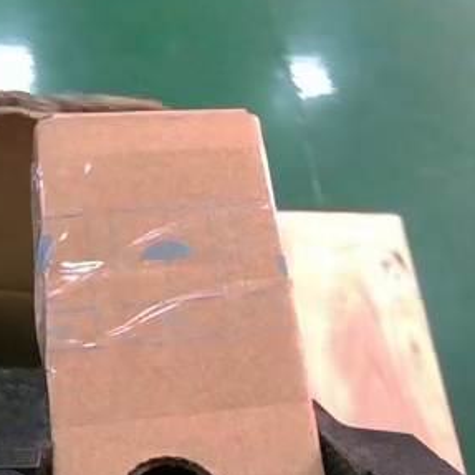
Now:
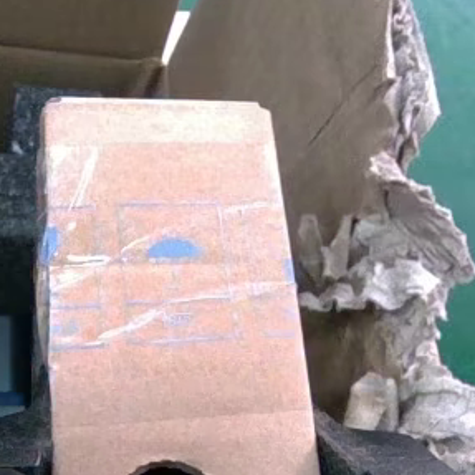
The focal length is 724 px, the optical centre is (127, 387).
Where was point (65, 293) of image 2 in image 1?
moved
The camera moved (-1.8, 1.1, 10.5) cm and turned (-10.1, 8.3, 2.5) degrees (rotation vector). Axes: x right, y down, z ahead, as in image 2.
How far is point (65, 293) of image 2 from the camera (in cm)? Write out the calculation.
Same point in image 1: it moved, so can't triangulate
Depth: about 13.7 cm
